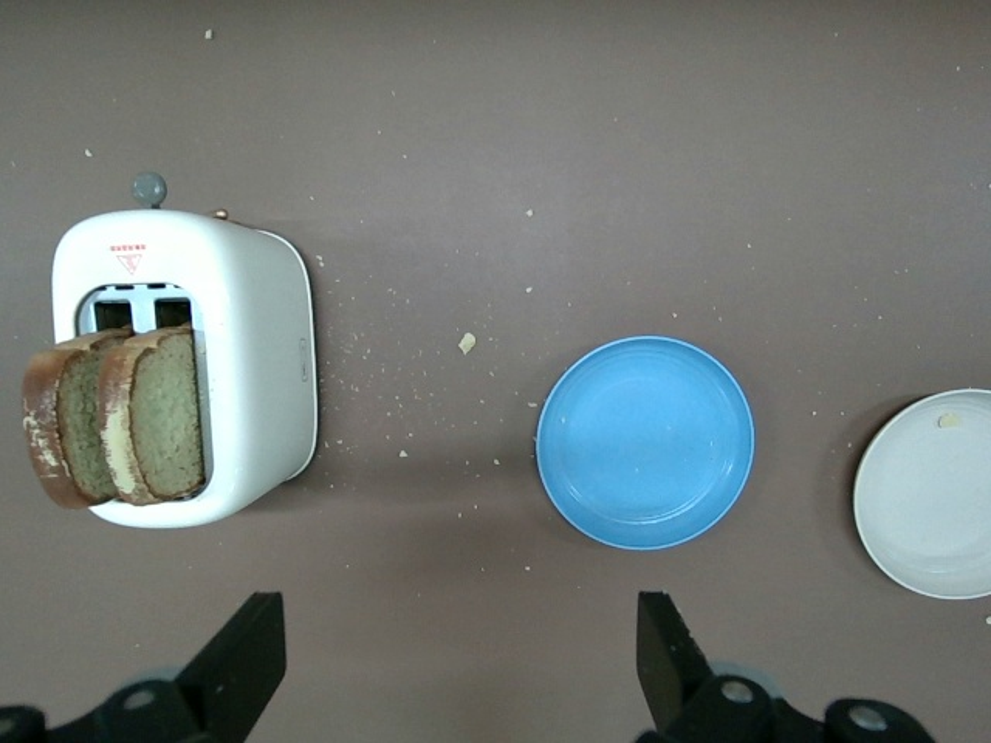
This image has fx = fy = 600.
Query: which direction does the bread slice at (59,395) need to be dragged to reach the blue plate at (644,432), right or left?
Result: right
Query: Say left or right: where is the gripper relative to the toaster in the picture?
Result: right
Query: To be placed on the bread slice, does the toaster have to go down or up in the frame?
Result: down
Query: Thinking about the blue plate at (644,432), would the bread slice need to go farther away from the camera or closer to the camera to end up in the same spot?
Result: farther
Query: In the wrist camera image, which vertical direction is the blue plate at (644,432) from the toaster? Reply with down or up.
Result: down
